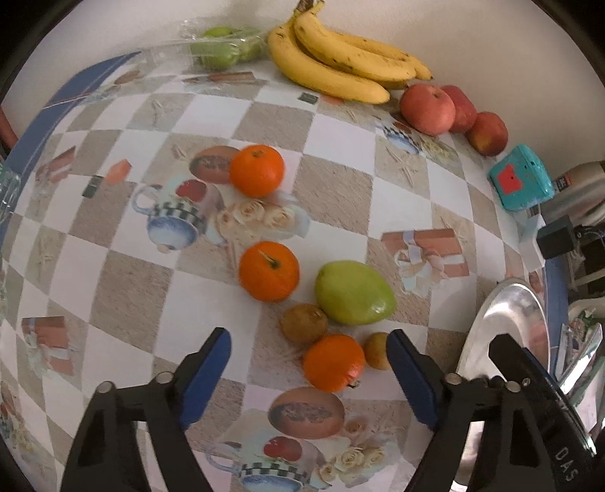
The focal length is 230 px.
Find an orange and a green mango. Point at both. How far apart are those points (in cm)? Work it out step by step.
Orange: pixel (257, 168), depth ≈ 14.3 cm
Green mango: pixel (351, 293), depth ≈ 13.0 cm
Difference in the image plane ≈ 9.9 cm
Depth difference = 14.3 - 13.0 = 1.3 cm
Straight-line distance = √(difference in the image plane² + depth difference²) = √(9.9² + 1.3²) = 10.0 cm
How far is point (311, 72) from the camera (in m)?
0.195
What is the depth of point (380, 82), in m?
0.206
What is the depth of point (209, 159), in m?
0.171
